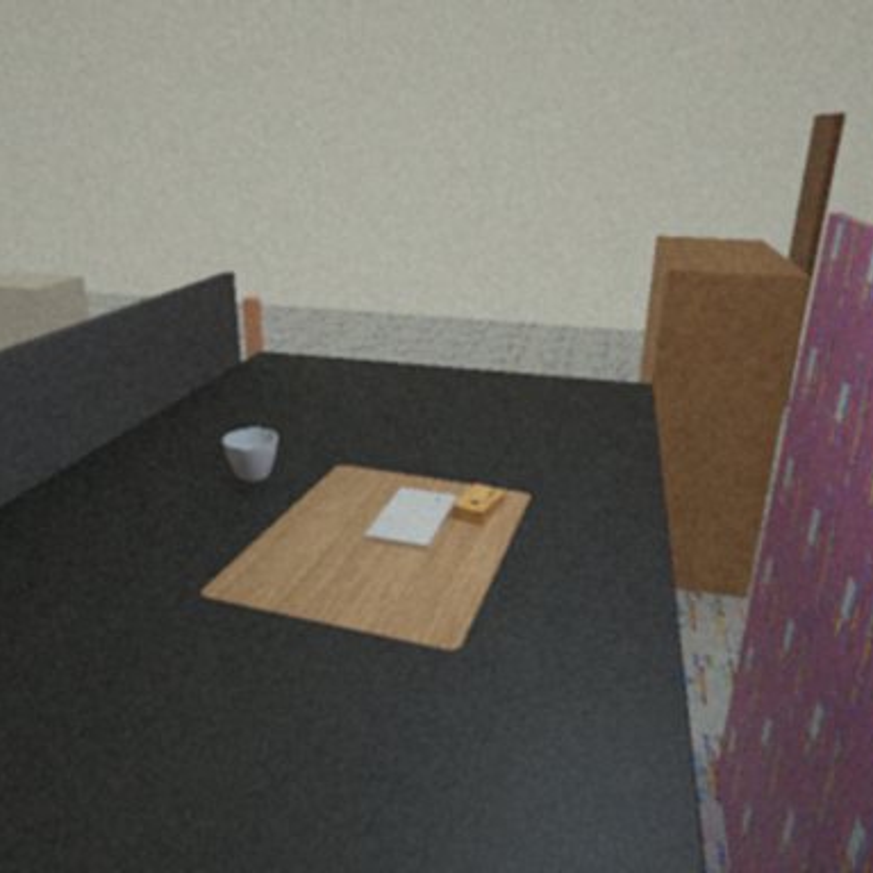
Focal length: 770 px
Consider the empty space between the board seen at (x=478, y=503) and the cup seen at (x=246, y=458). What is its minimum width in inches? 9.5 inches
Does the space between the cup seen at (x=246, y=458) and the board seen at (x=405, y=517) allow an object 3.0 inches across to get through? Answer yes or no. yes
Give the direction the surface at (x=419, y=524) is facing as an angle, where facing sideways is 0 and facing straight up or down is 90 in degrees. 90°
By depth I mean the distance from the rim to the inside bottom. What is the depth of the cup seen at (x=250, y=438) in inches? 1.7 inches
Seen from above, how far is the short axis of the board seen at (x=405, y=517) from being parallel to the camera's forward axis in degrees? 74°
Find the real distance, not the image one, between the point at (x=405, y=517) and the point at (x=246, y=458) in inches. 8.6 inches
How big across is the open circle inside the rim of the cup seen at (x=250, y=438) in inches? 2.5 inches
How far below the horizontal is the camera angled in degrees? 22°
